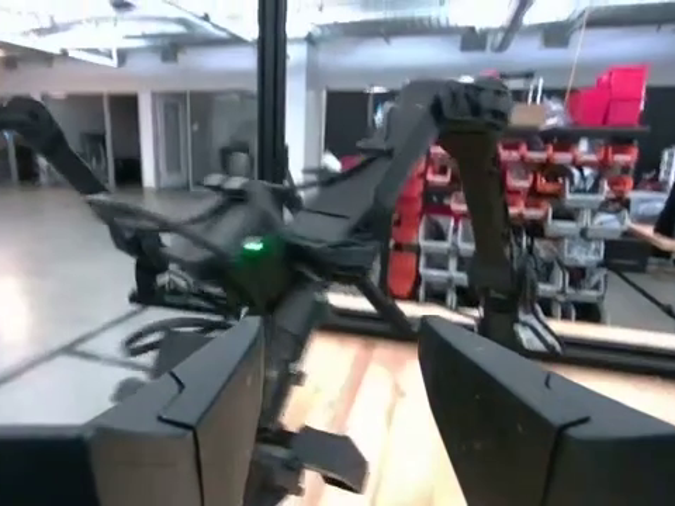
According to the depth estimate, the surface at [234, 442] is 76 mm from the camera.
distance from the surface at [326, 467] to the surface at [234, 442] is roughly 201 mm
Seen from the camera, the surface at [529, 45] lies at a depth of 4465 mm.
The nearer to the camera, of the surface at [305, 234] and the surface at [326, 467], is the surface at [326, 467].
